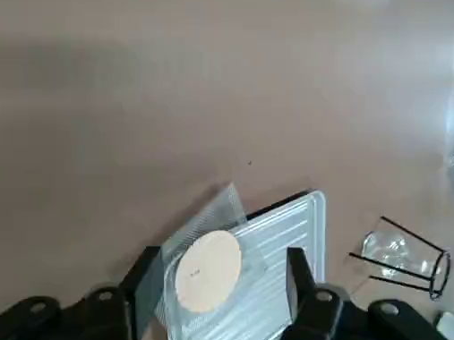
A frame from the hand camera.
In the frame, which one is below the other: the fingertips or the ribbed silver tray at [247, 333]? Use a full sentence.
The ribbed silver tray at [247, 333] appears below the fingertips in the frame.
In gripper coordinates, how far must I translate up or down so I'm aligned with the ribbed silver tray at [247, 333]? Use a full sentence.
The TCP, moving up or down in the gripper frame to center on the ribbed silver tray at [247, 333], needs to go 0.205 m down.
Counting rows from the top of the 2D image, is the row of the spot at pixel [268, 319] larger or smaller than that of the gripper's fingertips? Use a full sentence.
The row number is larger for the spot at pixel [268, 319].
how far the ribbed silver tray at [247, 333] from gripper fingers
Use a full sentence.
The ribbed silver tray is located 0.316 m from the end effector's fingertips.
